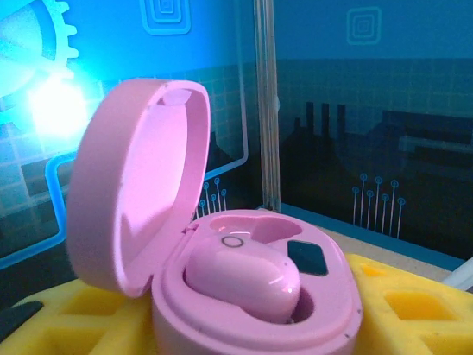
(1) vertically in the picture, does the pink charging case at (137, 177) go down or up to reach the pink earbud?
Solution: down
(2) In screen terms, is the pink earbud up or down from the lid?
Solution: down
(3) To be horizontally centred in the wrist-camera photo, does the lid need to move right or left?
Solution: right
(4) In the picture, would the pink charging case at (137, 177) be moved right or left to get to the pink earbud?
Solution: right
